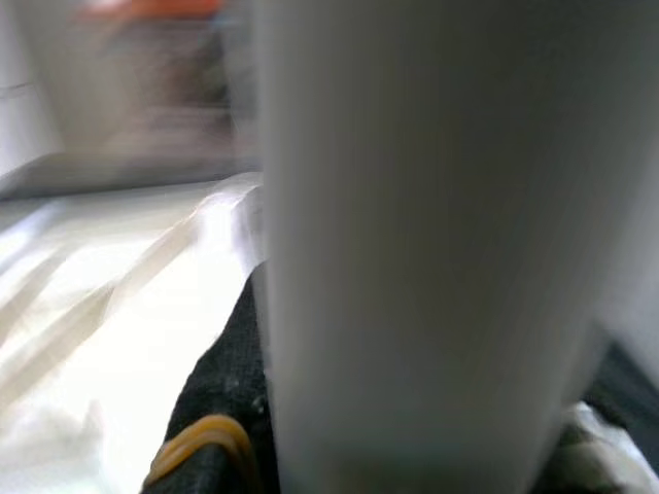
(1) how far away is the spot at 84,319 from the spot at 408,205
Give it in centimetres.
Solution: 40.4 centimetres
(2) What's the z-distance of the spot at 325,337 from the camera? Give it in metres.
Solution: 0.062 metres
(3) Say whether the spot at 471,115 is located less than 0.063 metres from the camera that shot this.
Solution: yes
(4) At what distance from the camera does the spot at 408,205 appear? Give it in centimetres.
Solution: 5.1 centimetres
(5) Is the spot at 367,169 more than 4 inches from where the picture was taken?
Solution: no
